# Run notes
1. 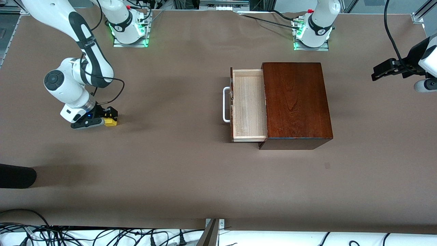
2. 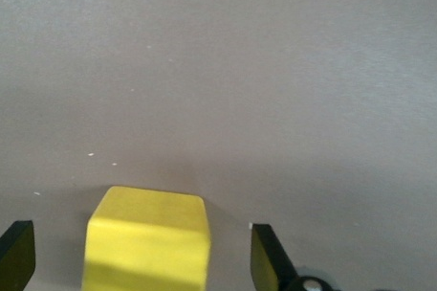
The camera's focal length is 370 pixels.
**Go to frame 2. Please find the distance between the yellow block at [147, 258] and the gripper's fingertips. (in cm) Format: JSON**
{"answer_cm": 2.1}

